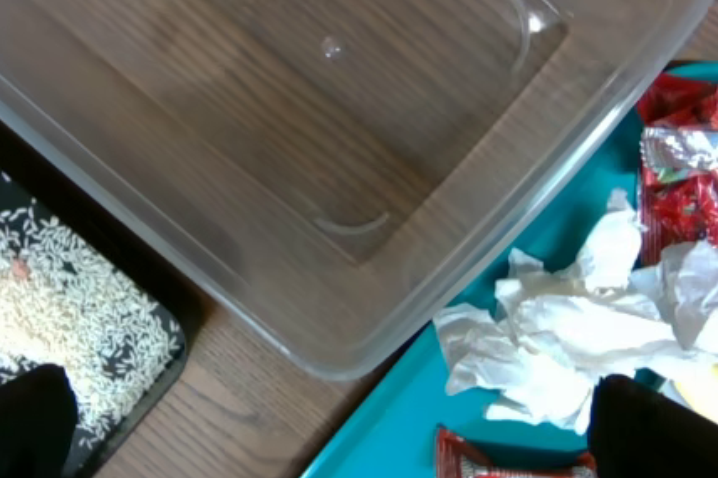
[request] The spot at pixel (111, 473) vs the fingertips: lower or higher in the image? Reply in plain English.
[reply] The spot at pixel (111, 473) is lower in the image.
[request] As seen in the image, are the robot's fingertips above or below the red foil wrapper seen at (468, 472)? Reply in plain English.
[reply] The robot's fingertips appear above the red foil wrapper seen at (468, 472) in the image.
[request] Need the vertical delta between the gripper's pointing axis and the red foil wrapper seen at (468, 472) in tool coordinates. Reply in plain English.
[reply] To bring the jaws onto the red foil wrapper seen at (468, 472) vertically in the wrist view, the gripper should travel 0.164 m down.
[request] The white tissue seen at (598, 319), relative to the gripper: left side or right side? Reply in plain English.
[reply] Measured against the claw, the white tissue seen at (598, 319) lies right.
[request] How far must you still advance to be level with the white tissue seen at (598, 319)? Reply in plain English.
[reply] Looking down the gripper's axis, the fingertips are behind the white tissue seen at (598, 319) by 0.112 m.
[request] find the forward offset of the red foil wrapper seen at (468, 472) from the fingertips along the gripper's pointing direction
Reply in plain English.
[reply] Along the gripper's pointing direction, the red foil wrapper seen at (468, 472) lies ahead of the fingertips by 0.111 m.
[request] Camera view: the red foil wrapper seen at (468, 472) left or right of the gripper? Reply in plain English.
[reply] To reach the red foil wrapper seen at (468, 472), the hand has to go right.
